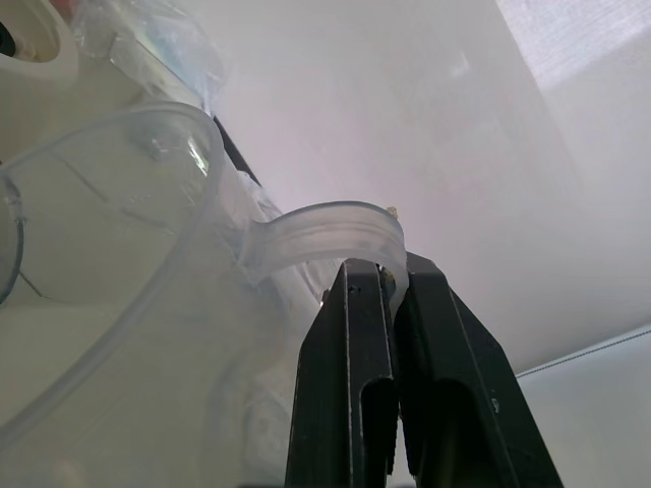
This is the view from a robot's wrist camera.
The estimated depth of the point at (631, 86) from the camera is 22.4 inches.
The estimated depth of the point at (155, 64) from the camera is 20.5 inches.
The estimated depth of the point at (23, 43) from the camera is 10.1 inches.
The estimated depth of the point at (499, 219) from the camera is 28.5 inches.
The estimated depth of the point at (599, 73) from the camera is 22.4 inches.
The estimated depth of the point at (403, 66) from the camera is 24.7 inches.
